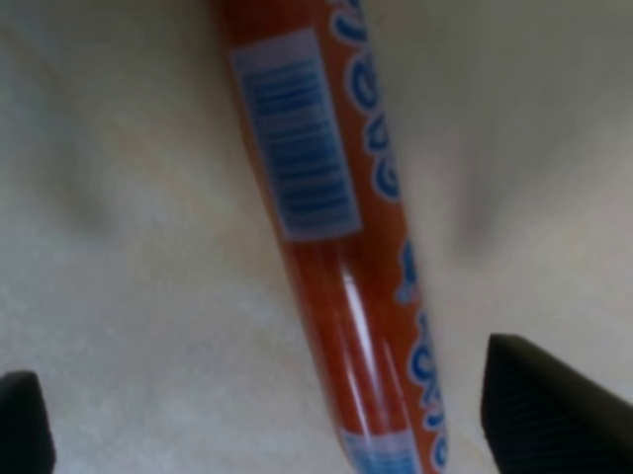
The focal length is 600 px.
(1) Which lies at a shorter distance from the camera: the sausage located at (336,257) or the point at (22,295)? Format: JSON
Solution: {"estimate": "sausage located at (336,257)"}
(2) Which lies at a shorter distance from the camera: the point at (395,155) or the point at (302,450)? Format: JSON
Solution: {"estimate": "point at (395,155)"}
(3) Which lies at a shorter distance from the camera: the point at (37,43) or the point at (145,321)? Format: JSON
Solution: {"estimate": "point at (37,43)"}
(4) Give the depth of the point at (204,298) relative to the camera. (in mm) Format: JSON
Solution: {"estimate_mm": 155}
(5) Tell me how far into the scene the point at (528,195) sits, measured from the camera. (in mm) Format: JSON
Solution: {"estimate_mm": 141}
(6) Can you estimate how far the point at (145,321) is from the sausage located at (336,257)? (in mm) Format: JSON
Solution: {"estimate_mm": 63}
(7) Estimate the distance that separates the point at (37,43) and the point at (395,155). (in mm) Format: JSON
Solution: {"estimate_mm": 82}
